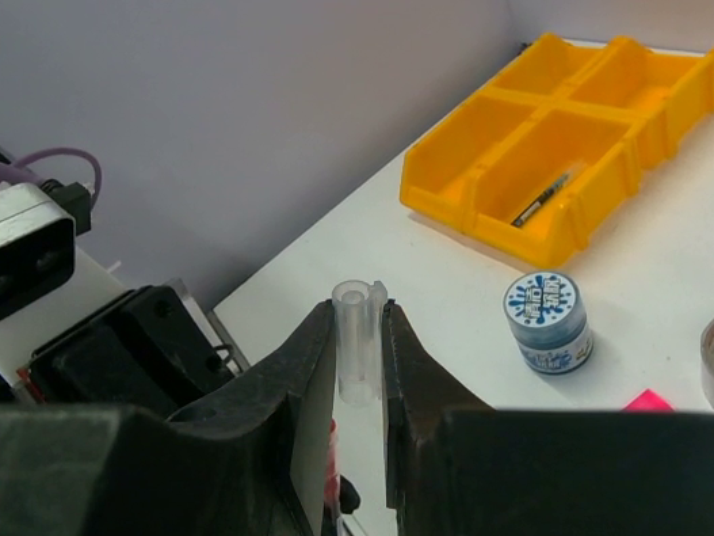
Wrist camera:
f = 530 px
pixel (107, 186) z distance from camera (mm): 665
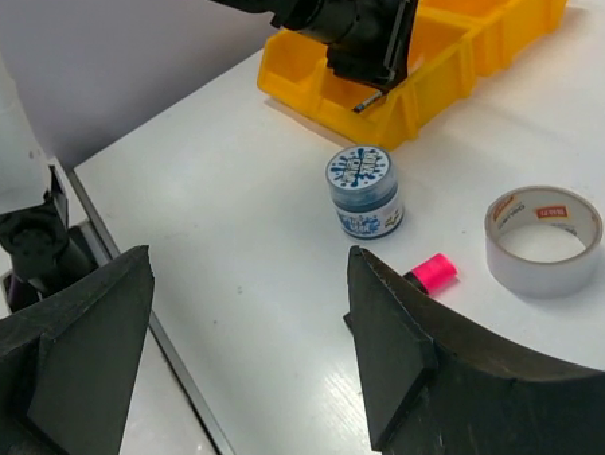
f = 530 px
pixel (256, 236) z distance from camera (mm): 575
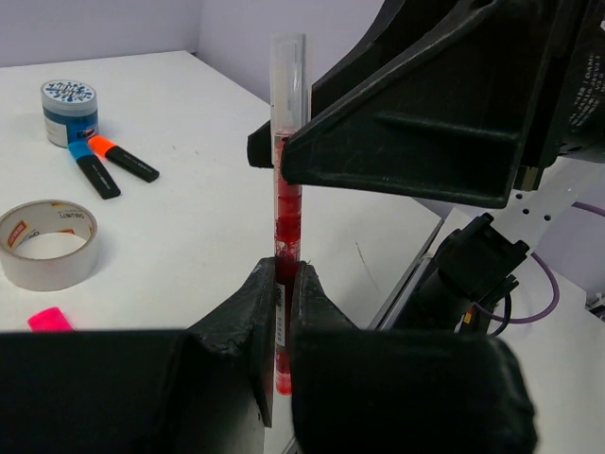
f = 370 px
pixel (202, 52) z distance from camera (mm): 892
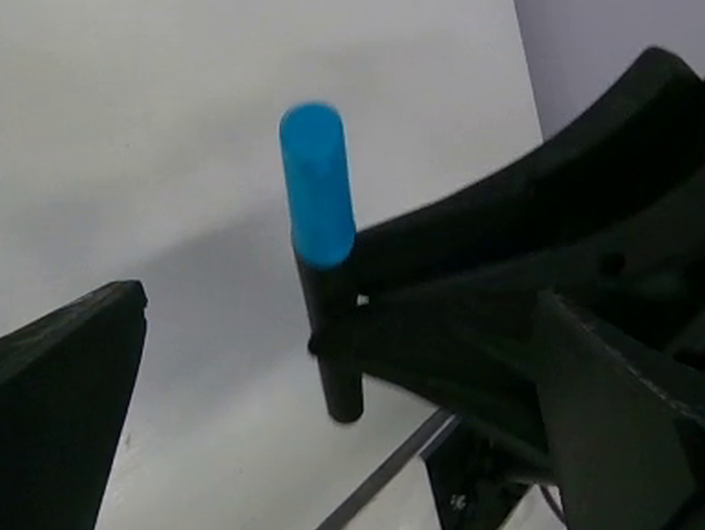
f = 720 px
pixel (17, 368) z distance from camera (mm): 99
